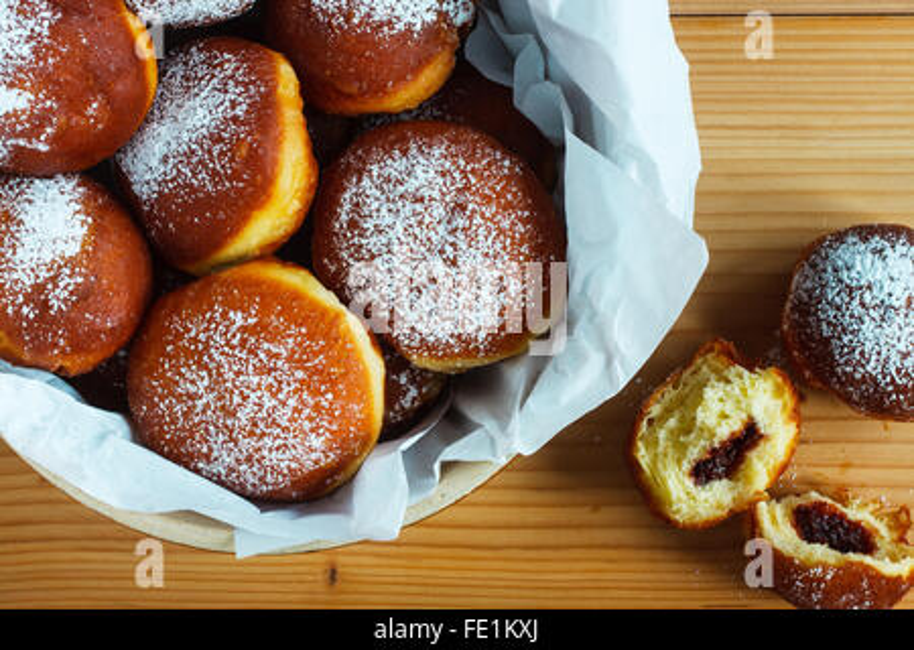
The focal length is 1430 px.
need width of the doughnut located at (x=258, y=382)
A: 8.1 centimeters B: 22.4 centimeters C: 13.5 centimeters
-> A: 8.1 centimeters
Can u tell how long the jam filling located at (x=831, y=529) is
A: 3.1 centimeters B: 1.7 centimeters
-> A: 3.1 centimeters
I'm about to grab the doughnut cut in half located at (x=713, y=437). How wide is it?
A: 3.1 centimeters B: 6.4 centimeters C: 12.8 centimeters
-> B: 6.4 centimeters
